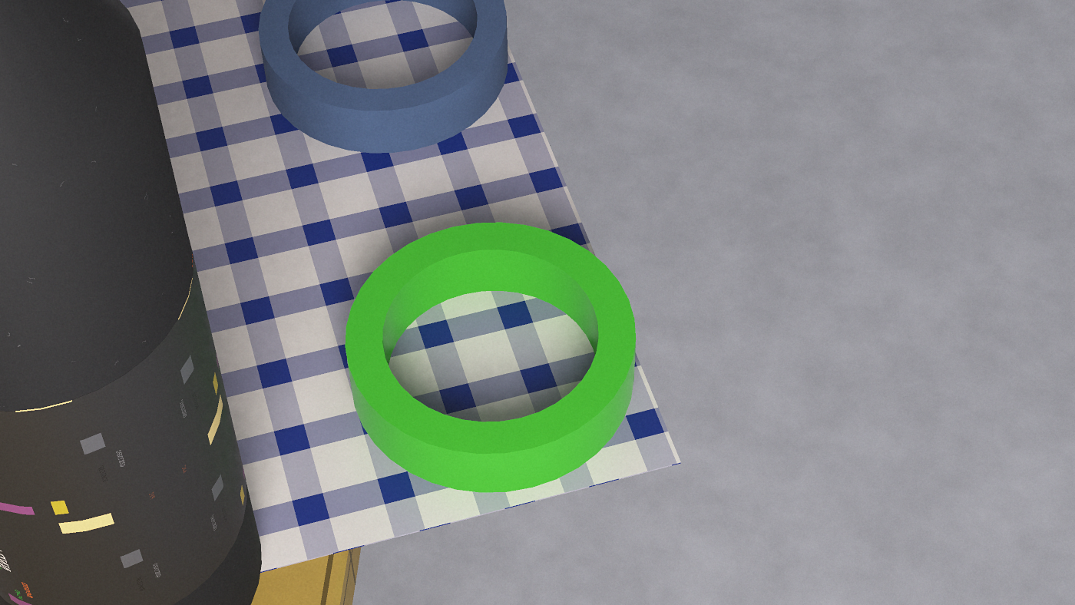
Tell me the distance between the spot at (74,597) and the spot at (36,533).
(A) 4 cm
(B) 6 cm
(A)
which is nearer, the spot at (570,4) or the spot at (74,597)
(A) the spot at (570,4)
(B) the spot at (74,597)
(B)
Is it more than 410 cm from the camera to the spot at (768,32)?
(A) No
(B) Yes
(A)
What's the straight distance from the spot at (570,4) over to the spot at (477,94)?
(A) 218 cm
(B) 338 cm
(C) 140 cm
(C)
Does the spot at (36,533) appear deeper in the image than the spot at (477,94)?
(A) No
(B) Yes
(A)
